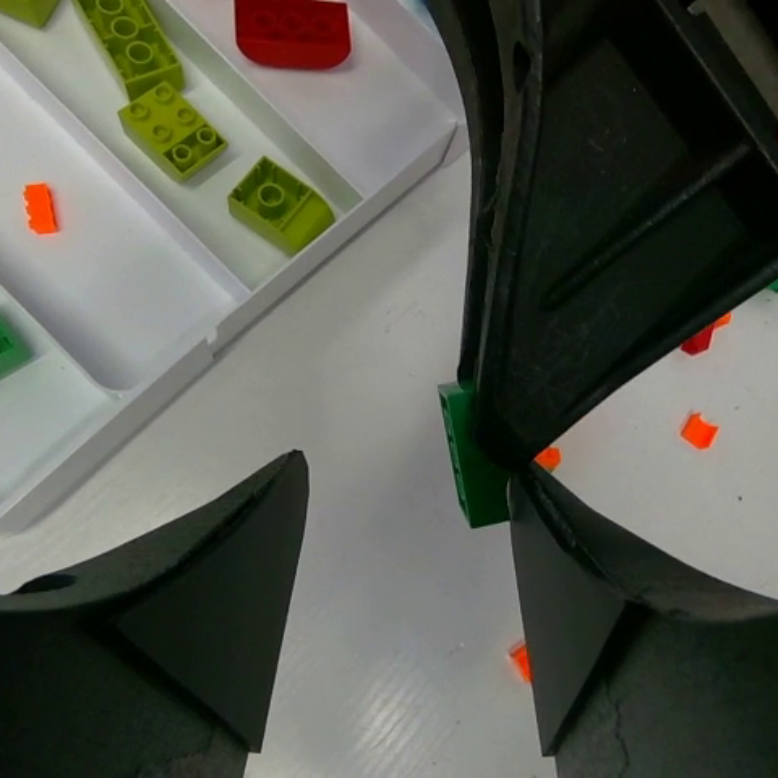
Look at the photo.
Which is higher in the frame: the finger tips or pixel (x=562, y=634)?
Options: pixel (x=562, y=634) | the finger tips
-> the finger tips
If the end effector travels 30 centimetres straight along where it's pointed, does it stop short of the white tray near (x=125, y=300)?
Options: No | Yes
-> No
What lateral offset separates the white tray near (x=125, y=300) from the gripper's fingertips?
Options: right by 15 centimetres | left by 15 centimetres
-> left by 15 centimetres
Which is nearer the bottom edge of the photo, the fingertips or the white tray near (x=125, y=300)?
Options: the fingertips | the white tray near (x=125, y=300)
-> the fingertips
